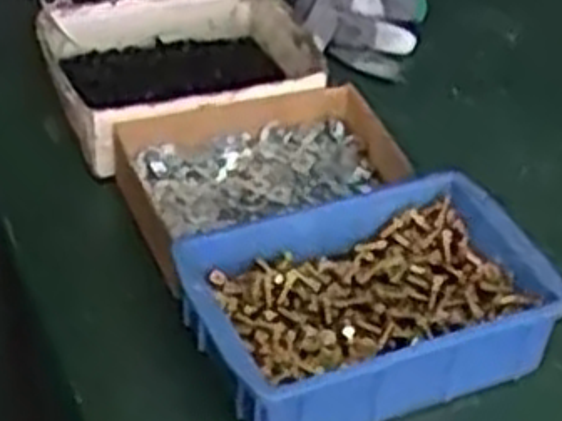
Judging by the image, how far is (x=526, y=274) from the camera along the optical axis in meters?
0.682

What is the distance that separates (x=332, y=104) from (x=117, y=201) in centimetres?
16.2

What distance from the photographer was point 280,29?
2.951 ft

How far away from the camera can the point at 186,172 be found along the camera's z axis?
31.08 inches

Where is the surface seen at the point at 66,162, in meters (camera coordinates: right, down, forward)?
(-0.152, -0.033, 0.835)

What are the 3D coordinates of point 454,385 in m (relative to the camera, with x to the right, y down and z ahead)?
(0.098, 0.099, 0.659)

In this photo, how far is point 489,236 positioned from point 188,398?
20.3 centimetres

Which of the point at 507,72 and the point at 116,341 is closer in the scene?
the point at 116,341

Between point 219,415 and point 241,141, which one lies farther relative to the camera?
point 241,141

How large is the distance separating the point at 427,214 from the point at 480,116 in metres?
0.196

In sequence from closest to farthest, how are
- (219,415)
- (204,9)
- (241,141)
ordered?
(219,415) < (241,141) < (204,9)

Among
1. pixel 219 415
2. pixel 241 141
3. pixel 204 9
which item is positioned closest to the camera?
pixel 219 415

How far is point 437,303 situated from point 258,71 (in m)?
0.284

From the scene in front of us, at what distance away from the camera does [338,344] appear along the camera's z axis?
0.663 m

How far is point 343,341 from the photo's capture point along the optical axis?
2.181 ft

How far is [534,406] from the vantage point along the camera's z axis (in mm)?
683

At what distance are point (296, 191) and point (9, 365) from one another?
2.217 feet

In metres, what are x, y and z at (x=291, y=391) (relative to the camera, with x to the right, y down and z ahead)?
(0.006, 0.094, 0.602)

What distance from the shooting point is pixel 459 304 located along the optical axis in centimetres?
68.8

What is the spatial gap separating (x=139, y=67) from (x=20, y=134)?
0.111m

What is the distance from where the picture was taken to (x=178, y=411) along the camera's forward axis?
0.658 m

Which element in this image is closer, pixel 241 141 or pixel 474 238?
pixel 474 238

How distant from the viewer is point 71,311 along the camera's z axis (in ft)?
2.333
